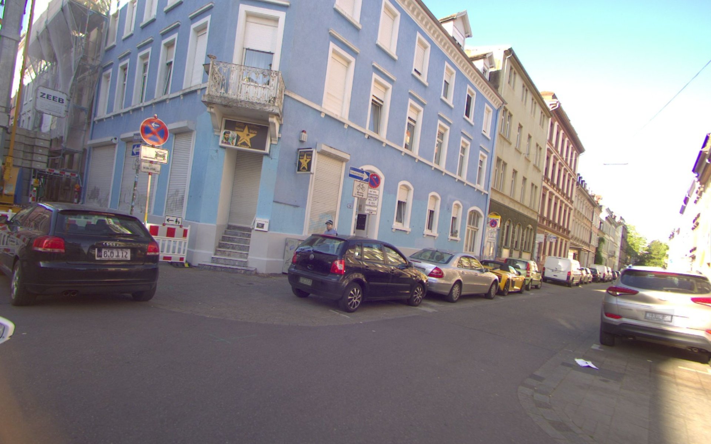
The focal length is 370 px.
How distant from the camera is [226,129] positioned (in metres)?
10.3

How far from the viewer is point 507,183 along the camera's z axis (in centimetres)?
2611

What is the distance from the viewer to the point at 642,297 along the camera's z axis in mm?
6522

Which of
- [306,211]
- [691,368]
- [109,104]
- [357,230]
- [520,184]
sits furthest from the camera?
[520,184]

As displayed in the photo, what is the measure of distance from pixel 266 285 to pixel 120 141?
10786 mm

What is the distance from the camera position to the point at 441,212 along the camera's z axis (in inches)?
736

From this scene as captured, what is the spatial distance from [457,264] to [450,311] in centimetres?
208

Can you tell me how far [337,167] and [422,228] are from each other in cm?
651

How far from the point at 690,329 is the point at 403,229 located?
34.7 ft

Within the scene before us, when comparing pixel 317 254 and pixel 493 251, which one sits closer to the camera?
pixel 317 254

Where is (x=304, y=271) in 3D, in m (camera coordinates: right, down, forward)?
(-1.04, 0.75, 7.28)

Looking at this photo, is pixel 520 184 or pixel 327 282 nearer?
pixel 327 282

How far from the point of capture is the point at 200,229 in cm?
1032

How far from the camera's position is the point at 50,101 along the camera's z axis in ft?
53.7

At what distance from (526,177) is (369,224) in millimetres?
20331

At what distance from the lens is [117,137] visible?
1534 cm

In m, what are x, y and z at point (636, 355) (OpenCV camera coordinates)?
(5.28, 2.25, 6.91)

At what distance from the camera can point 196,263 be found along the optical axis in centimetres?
1027

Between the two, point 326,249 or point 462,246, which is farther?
point 462,246

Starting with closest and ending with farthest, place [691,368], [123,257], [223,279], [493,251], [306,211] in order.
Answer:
[123,257] < [691,368] < [223,279] < [306,211] < [493,251]

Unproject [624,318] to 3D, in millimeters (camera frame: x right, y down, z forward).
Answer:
(4896, 1531, 6682)

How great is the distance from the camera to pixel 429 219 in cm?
1825

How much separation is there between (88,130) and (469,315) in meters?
19.7
